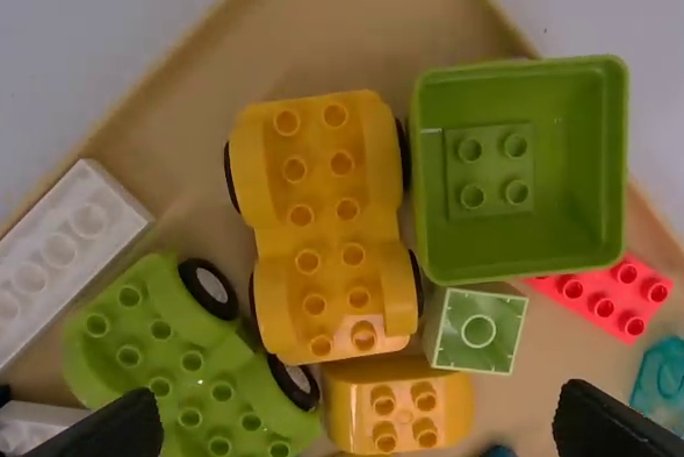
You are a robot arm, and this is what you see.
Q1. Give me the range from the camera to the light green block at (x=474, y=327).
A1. 0.175 m

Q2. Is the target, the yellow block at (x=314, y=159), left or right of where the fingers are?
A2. Left

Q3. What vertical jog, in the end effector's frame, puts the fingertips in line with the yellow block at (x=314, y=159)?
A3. 0.030 m up

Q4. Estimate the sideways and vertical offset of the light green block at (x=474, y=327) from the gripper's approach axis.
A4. 0.045 m right; 0.033 m down

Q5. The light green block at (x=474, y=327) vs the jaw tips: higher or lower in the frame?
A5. Higher

